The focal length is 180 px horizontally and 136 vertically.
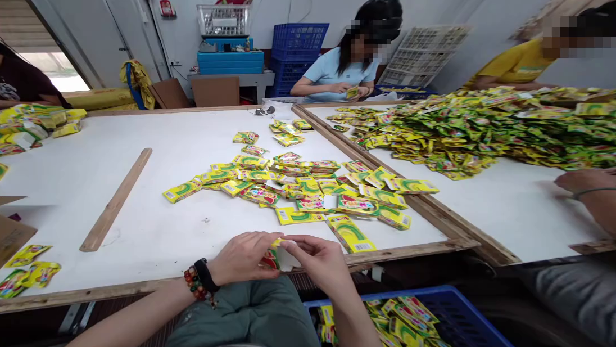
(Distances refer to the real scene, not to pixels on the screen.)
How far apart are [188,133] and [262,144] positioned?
36.6 cm

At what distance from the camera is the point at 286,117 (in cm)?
107.3

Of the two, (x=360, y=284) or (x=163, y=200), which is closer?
(x=163, y=200)

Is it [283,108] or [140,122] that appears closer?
[140,122]

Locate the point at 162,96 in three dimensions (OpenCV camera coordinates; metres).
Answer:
(-1.605, -1.206, 1.624)

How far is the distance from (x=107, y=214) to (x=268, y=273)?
1.427 ft

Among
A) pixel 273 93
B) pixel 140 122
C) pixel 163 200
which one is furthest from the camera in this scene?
pixel 273 93

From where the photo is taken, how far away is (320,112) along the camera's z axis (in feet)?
5.81

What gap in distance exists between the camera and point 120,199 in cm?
34.0

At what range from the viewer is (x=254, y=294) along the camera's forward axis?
0.46 m

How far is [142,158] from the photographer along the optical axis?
492 mm

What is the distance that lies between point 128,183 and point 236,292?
517mm

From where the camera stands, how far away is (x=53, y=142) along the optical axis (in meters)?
0.43

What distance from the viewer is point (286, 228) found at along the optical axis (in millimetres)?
464

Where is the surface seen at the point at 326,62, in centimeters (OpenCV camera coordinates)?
(8.4, -85.5, 118.5)

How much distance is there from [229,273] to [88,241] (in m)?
0.34

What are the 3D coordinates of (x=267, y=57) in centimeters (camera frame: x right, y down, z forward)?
(-50.2, -193.1, 227.7)

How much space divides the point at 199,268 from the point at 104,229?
0.30m

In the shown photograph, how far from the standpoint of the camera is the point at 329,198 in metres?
0.52

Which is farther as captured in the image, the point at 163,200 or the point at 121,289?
the point at 163,200

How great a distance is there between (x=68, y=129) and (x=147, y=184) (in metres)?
0.66

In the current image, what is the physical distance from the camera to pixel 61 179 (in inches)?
12.58

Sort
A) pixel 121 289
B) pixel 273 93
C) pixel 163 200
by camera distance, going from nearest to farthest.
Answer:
1. pixel 121 289
2. pixel 163 200
3. pixel 273 93
